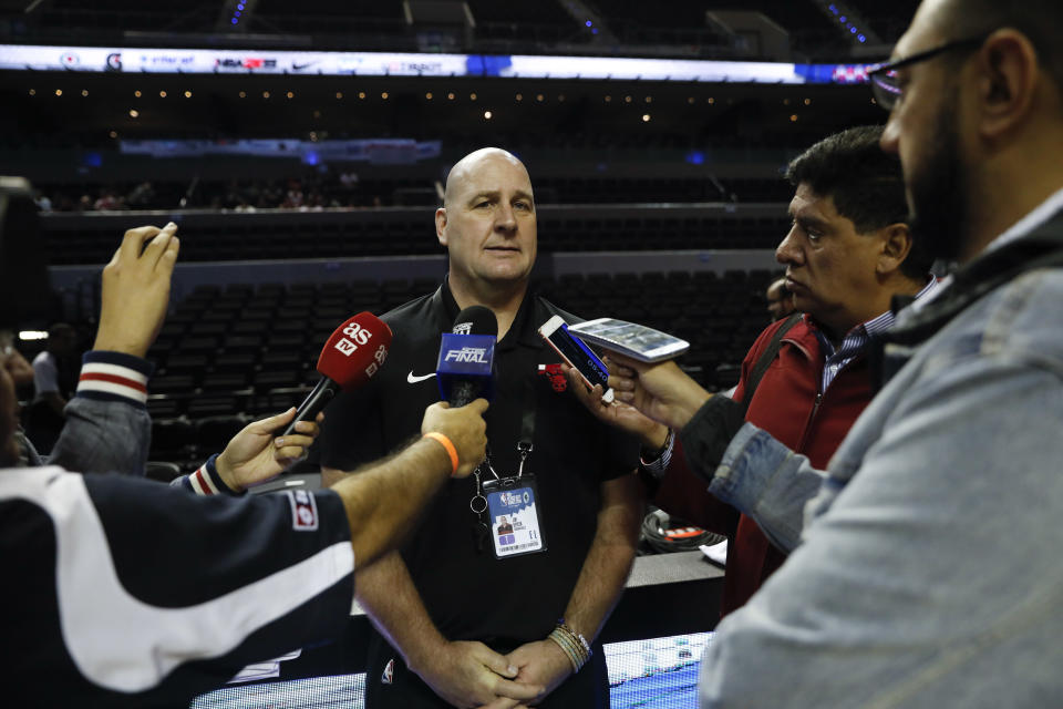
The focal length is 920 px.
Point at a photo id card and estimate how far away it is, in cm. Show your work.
Pixel: (514, 516)
Edges: (507, 478), (520, 554)
Size in pixels = √((520 − 507)² + (554 − 478)²) = 77 px
Physical size ≈ 11.7 cm
Depth = focal length × physical size ÷ size in pixels = 920 × 11.7 ÷ 77 = 139.8 cm
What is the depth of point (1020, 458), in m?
0.70
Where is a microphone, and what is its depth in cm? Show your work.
Pixel: (346, 362)
Edges: (287, 434), (380, 319)
Size in pixels = √((380 − 287)² + (434 − 319)²) = 148 px
Physical size ≈ 21.7 cm
Depth = focal length × physical size ÷ size in pixels = 920 × 21.7 ÷ 148 = 134.9 cm
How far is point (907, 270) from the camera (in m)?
1.35
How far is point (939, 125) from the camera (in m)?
0.83
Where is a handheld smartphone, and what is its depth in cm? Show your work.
Pixel: (631, 339)
Edges: (573, 326), (685, 350)
Size in pixels = √((685 − 573)² + (350 − 326)²) = 115 px
Physical size ≈ 15.2 cm
Depth = focal length × physical size ÷ size in pixels = 920 × 15.2 ÷ 115 = 121.6 cm
